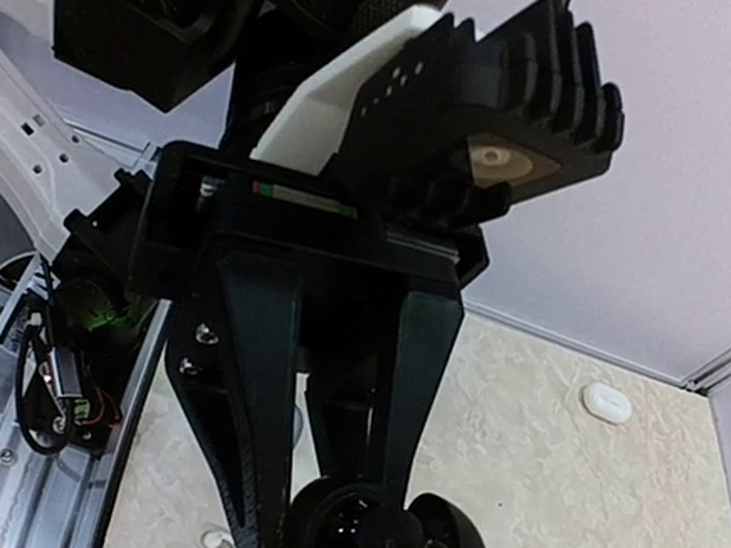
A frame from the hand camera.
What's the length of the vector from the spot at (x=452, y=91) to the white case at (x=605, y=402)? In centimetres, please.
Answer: Straight line: 58.9 cm.
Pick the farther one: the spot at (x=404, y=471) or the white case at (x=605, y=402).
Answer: The white case at (x=605, y=402), by depth.
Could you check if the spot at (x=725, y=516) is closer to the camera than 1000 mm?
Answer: Yes
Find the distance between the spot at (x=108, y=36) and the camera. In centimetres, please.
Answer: I'd estimate 19.3 cm.
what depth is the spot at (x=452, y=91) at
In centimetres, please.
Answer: The depth is 8.3 cm.
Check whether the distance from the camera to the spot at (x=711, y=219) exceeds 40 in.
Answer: No
